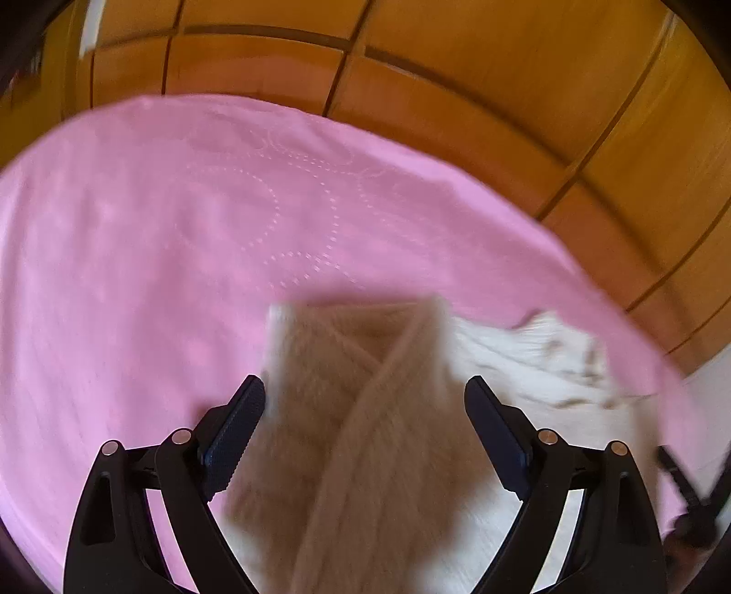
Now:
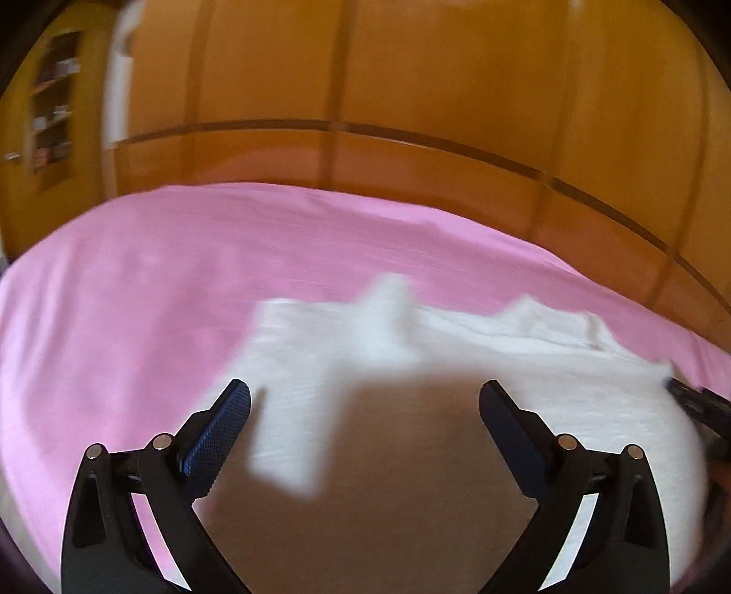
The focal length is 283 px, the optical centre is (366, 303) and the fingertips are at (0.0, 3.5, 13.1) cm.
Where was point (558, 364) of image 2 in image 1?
[561, 395]
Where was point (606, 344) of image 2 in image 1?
[602, 377]
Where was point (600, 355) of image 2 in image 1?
[595, 390]
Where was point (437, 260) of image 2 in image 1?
[459, 244]
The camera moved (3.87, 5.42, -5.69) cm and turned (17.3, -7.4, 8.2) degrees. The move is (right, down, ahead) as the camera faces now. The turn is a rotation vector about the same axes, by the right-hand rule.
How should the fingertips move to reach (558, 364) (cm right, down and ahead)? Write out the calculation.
In image 1: (561, 395)
Lens distortion: too large to triangulate
Depth by eye ≈ 18.9 cm
Right of the camera ≈ 15.8 cm
Down from the camera ≈ 5.0 cm
From the fingertips = (right, down, depth) - fingertips = (15.8, 5.0, 18.9) - (0.0, 3.5, 13.1) = (15.8, 1.5, 5.8) cm
Between the fingers? no
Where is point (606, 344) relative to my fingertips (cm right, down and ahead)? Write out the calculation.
In image 1: (602, 377)
Lens distortion: too large to triangulate
Depth by eye ≈ 20.5 cm
Right of the camera ≈ 24.2 cm
Down from the camera ≈ 4.1 cm
From the fingertips = (right, down, depth) - fingertips = (24.2, 4.1, 20.5) - (0.0, 3.5, 13.1) = (24.2, 0.6, 7.4) cm
Between the fingers? no
